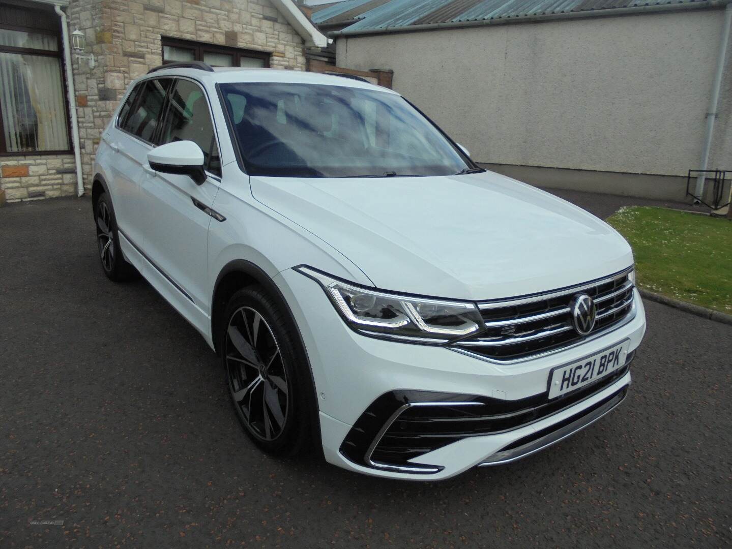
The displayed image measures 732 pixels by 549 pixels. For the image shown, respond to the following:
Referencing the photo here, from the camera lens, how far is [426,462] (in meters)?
2.12

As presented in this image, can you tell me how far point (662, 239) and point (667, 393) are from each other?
5.14 meters

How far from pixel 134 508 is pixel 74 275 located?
3748 millimetres

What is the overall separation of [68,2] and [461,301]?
1020cm

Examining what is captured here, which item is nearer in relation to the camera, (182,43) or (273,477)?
(273,477)

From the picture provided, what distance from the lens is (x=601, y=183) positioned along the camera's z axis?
13062mm

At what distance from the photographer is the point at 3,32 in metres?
9.15

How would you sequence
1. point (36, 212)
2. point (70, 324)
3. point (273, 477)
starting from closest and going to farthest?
1. point (273, 477)
2. point (70, 324)
3. point (36, 212)

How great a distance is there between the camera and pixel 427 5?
17.3m

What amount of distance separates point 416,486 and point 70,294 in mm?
3727

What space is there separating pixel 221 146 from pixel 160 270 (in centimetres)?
105

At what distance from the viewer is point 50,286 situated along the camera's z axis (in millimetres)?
5113

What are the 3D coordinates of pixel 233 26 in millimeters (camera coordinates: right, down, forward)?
(-2518, -4714, 10703)

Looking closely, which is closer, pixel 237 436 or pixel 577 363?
pixel 577 363

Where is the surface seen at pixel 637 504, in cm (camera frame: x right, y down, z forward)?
(121, 102, 251)

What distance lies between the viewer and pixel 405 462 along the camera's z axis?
7.02 ft

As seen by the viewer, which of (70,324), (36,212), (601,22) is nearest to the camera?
(70,324)

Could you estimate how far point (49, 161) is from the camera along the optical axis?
32.4 ft

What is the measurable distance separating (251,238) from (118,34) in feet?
27.4

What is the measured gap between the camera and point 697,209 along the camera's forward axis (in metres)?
11.3

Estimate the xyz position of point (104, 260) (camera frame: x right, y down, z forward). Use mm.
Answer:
(-2444, -131, 5273)

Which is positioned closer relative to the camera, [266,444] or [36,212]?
[266,444]

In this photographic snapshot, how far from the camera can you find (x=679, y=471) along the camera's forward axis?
2766 millimetres
